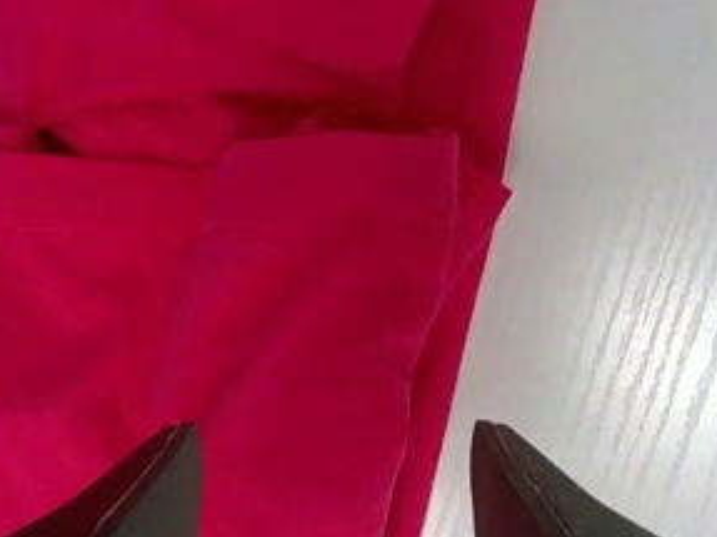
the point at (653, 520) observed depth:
276 millimeters.
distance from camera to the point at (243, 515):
278 millimeters.
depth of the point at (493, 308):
282 millimeters.
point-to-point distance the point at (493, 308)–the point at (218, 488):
96 millimeters.
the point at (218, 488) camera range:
280 millimeters.
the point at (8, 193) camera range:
297 millimeters.
